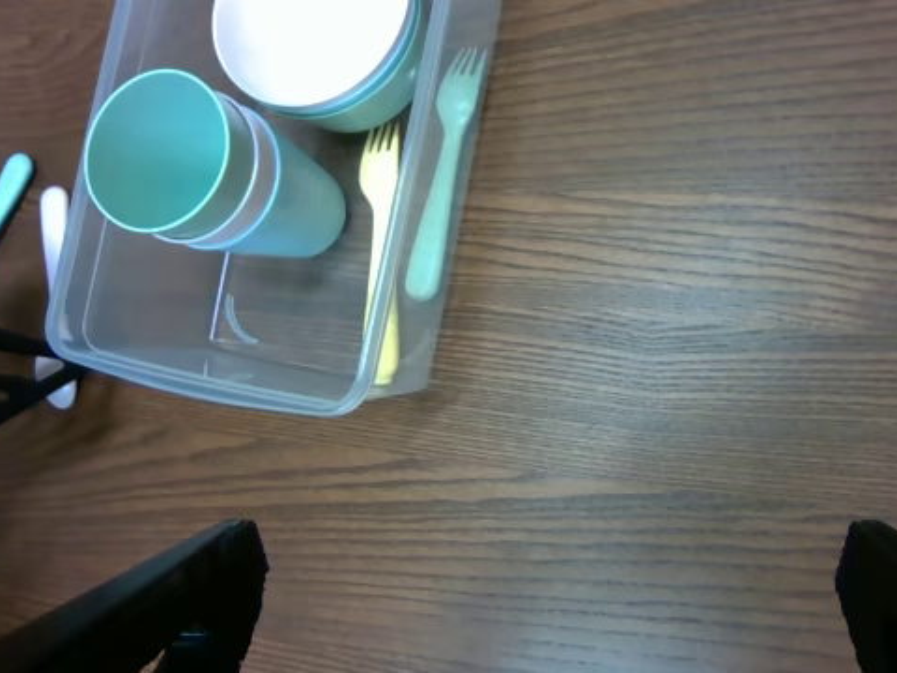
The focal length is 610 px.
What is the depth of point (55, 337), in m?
0.302
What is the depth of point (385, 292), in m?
0.274
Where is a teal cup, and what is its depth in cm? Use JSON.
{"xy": [167, 152], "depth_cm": 30.6}
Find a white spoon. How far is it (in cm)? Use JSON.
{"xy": [55, 199], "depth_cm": 43.4}
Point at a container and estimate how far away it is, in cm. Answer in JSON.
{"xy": [225, 328], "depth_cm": 39.7}
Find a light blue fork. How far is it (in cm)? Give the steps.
Position in the image: (458, 96)
Opposite edges: (416, 300), (468, 49)
Apparent size = sqrt((468 - 416)^2 + (300 - 49)^2) = 256 px
Real size: about 13.5 cm
Depth = focal length * real size / apparent size = 610 * 13.5 / 256 = 32.2 cm
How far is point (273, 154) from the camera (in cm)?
29.3
